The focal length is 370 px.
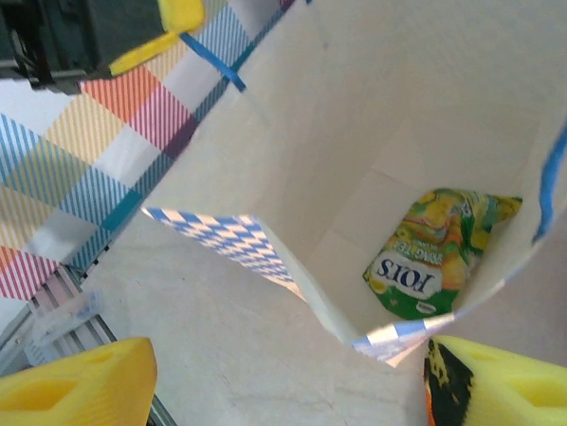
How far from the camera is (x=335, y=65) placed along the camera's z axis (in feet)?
1.013

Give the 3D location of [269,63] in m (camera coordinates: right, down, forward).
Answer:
(-0.009, -0.101, 0.250)

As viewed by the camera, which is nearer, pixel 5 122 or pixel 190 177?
pixel 190 177

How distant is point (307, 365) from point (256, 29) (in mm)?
581

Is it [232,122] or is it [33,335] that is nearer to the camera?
[232,122]

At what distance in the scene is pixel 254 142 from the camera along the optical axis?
0.276 m

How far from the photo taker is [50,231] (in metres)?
0.601

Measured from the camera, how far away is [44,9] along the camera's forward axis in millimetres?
165

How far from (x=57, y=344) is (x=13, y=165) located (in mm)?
283

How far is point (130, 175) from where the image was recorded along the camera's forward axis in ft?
2.155

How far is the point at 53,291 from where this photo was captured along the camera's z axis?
629mm

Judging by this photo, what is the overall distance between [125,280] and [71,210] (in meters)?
0.155

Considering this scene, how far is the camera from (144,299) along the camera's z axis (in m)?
0.548

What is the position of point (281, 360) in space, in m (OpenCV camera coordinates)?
(-0.003, 0.173, 0.437)

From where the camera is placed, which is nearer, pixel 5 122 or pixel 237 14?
pixel 5 122

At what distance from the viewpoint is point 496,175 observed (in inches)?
16.61

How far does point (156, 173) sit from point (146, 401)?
2.130ft

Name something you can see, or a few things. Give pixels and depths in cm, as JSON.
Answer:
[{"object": "green-yellow snack packet", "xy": [438, 253], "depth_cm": 35.8}]
